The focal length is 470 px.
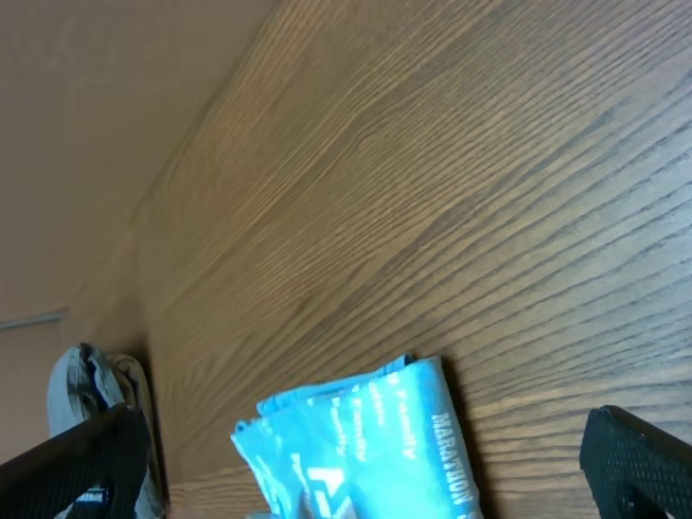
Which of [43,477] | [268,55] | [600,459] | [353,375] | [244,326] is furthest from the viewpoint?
[244,326]

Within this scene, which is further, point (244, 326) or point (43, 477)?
point (244, 326)

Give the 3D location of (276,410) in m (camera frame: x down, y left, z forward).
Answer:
(0.129, 0.059, 0.404)

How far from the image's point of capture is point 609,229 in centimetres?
22.9

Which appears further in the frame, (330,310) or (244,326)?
(244,326)

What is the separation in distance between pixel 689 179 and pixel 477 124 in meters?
0.117

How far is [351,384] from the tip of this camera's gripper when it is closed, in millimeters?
273

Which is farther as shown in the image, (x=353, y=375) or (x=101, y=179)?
(x=101, y=179)

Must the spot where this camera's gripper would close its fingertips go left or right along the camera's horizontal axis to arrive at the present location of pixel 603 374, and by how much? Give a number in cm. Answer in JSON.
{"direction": "right", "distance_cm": 12.8}

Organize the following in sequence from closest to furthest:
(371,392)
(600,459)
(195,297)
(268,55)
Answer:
(600,459) → (371,392) → (268,55) → (195,297)

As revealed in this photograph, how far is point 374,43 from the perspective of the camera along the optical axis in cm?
34.0

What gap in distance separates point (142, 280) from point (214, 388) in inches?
9.10

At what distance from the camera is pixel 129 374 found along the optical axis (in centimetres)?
63.7

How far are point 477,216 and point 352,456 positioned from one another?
18.0 centimetres

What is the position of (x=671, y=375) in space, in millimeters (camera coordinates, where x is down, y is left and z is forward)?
(54, -152, 211)

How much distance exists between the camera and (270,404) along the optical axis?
16.02 inches

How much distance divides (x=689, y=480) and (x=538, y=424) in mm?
213

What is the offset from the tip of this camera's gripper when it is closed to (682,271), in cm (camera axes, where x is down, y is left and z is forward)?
(-2.9, -15.1, 11.2)

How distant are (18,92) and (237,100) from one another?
18.9 centimetres

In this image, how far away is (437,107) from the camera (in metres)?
0.302

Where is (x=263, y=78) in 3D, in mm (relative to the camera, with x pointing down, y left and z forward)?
(-171, 78, 444)

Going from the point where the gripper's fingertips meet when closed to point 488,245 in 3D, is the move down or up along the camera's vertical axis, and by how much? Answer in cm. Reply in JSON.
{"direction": "up", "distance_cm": 4.3}

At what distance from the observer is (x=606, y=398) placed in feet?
0.761

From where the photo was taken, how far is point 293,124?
0.412 meters

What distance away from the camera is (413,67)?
0.315 m

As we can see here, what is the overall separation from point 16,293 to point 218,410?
0.516m

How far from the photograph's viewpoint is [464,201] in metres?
0.289
